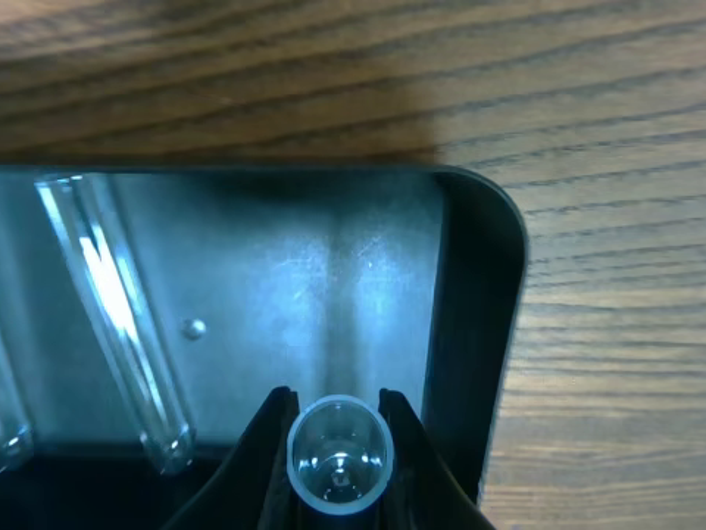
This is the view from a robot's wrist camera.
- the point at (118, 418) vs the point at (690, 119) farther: the point at (118, 418)
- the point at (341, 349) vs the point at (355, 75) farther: the point at (341, 349)
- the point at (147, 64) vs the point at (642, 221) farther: the point at (642, 221)
